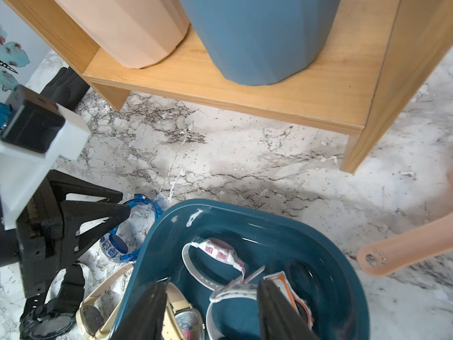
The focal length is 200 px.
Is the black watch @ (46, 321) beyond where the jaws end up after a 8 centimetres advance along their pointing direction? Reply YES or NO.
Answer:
NO
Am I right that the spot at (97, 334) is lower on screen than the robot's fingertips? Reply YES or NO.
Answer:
YES
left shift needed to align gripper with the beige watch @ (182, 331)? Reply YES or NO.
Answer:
YES
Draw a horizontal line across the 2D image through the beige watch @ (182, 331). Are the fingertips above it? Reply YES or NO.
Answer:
YES
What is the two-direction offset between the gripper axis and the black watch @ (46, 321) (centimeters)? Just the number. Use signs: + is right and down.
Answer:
[-16.7, 13.0]
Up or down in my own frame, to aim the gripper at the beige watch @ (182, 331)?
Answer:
down
